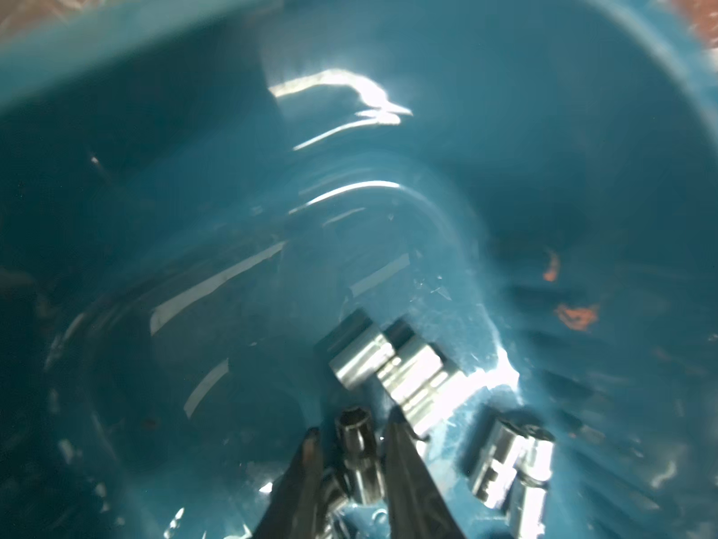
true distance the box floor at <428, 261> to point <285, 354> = 6 centimeters
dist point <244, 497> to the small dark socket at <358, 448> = 4 centimeters
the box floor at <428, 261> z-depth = 10 centimeters
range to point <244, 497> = 10 centimeters
